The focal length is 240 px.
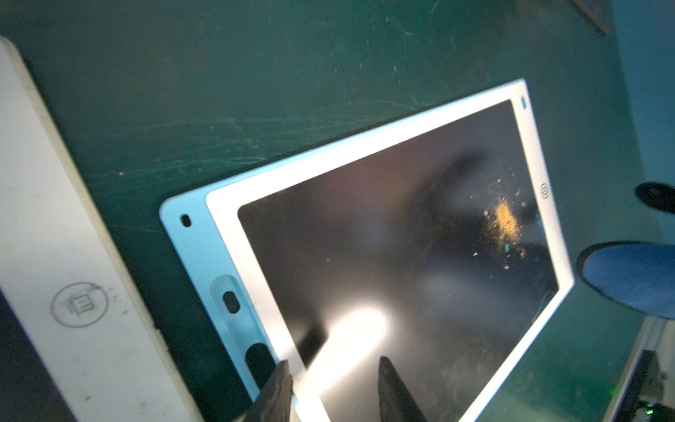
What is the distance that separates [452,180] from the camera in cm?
15.9

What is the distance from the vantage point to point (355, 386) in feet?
0.40

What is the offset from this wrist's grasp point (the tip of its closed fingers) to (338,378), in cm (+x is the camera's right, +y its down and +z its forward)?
(0.2, 1.9, 2.2)

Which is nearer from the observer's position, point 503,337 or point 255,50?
point 255,50

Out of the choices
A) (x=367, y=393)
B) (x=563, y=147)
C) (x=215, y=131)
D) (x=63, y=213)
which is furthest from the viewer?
(x=563, y=147)

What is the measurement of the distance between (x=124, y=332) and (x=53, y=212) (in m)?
0.04

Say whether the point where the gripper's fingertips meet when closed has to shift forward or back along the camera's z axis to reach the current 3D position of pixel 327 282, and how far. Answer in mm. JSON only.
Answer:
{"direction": "forward", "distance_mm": 21}

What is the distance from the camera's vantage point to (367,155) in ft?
0.42

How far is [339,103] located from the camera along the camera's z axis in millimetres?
123

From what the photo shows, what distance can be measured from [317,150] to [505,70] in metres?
0.19

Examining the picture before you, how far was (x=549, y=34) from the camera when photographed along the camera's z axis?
232mm

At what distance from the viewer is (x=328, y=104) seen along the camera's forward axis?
0.12 m

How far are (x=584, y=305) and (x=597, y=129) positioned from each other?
7.69 inches

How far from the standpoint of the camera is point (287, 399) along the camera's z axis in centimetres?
7.8

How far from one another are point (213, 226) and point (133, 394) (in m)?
0.06

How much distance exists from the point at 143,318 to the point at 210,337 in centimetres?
2.4

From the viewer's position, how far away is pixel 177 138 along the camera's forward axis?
0.298 ft

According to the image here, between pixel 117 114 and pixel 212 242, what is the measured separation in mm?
53

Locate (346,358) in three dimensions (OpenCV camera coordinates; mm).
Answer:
(7, 61, 120)

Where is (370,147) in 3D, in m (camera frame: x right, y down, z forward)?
(0.020, -0.042, 0.130)

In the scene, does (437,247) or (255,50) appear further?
(437,247)

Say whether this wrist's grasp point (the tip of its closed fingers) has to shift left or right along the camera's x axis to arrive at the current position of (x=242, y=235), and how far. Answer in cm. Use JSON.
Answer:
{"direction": "left", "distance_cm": 3.8}

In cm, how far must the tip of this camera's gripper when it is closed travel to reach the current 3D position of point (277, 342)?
2.6

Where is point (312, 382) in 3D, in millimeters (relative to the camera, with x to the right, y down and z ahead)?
(-10, 68, 111)

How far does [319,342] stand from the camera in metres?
0.11

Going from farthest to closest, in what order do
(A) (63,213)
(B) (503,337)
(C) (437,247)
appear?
(B) (503,337) → (C) (437,247) → (A) (63,213)

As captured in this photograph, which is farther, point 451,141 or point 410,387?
point 451,141
